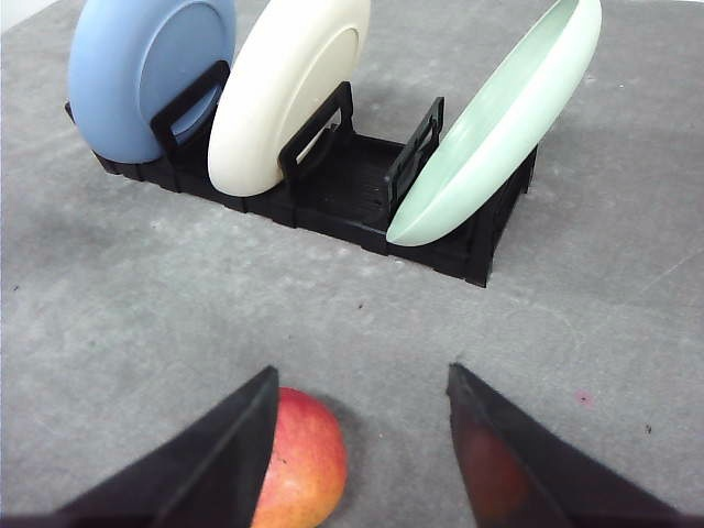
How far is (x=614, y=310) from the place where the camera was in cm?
33.8

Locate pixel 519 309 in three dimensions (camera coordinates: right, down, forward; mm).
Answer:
(110, 33, 348)

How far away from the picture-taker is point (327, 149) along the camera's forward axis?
1.445 feet

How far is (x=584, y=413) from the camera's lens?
0.977ft

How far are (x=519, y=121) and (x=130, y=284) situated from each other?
0.325 metres

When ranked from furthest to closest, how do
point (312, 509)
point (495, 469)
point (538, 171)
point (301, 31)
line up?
point (538, 171), point (301, 31), point (312, 509), point (495, 469)

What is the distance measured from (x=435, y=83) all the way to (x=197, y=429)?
50.7 cm

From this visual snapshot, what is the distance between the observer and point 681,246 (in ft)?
1.191

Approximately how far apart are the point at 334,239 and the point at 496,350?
15.9cm

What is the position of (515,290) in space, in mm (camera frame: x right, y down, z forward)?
(111, 20, 358)

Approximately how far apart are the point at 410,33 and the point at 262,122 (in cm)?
35.6

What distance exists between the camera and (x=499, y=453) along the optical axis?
0.286ft

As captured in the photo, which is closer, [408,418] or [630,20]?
[408,418]

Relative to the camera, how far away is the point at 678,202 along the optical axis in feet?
1.276

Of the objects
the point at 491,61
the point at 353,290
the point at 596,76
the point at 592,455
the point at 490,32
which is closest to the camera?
the point at 592,455

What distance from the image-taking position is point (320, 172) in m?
0.449

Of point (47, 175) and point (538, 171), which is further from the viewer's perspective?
point (47, 175)

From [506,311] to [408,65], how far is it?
0.338m

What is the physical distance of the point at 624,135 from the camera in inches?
17.50

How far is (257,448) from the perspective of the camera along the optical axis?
10.4 cm

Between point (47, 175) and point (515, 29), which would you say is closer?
point (47, 175)

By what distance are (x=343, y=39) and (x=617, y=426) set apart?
12.34 inches

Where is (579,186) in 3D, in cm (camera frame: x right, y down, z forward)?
(18.0, -6.3, 41.4)
